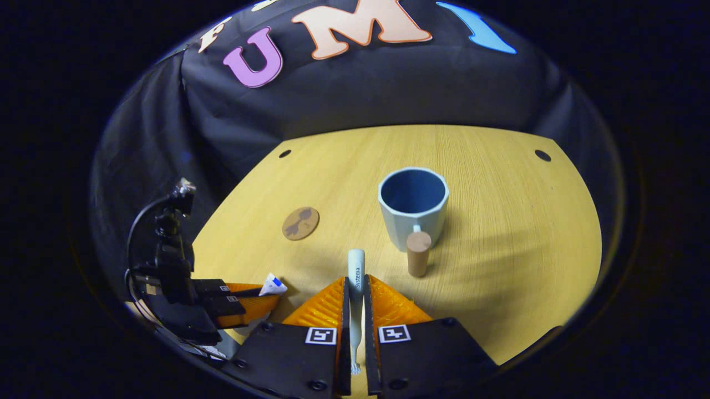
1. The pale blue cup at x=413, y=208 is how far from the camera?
About 0.25 m
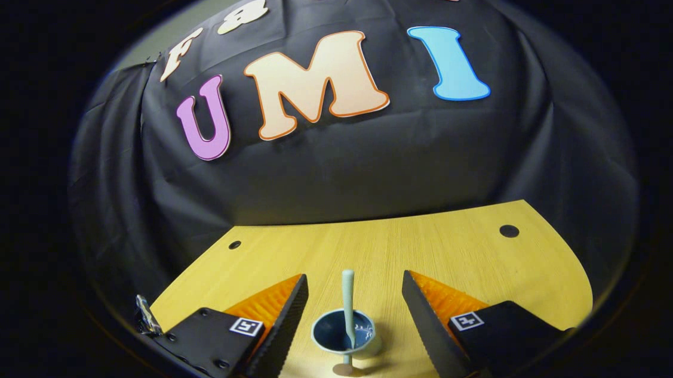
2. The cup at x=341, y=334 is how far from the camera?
About 0.20 m
